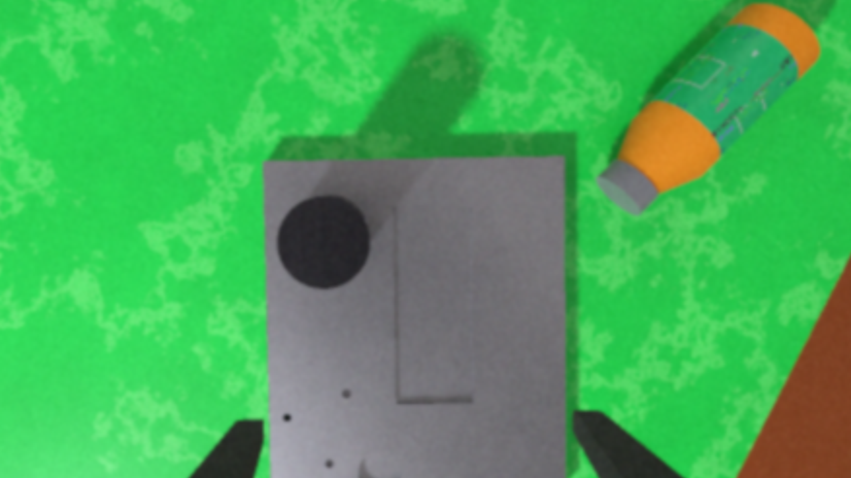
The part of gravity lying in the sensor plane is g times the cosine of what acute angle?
82 degrees
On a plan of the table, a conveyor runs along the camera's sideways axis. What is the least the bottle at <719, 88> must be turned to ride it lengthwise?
45 degrees
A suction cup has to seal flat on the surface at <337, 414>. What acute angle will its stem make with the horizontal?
90 degrees
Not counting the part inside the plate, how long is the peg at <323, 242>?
0.065m
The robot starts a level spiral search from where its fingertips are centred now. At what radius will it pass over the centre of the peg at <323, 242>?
0.044m
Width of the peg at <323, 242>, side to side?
0.042m
